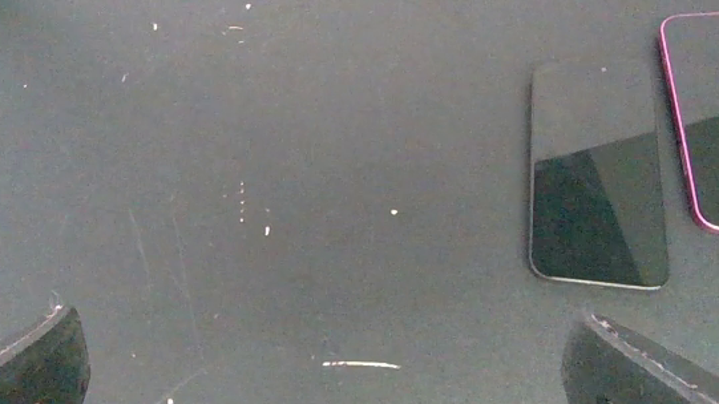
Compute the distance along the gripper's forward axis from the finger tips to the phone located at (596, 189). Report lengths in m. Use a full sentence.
The along-axis distance from the fingertips to the phone located at (596, 189) works out to 0.196 m.
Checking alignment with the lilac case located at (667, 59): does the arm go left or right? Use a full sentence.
With the gripper as reference, the lilac case located at (667, 59) sits to the right.
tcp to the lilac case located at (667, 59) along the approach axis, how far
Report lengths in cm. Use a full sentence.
In the pointing direction, the distance still to close between the jaws and the lilac case located at (667, 59) is 25.4 cm.
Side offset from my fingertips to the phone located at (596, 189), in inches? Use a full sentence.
Seen from the wrist camera, the phone located at (596, 189) is offset from the fingertips by 6.1 in right.
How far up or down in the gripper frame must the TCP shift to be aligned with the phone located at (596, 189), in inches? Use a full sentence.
The up/down offset of the phone located at (596, 189) from the tool axis, in gripper coordinates, is 2.9 in down.
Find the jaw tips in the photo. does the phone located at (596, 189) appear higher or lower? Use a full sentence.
The phone located at (596, 189) is higher in the photo.
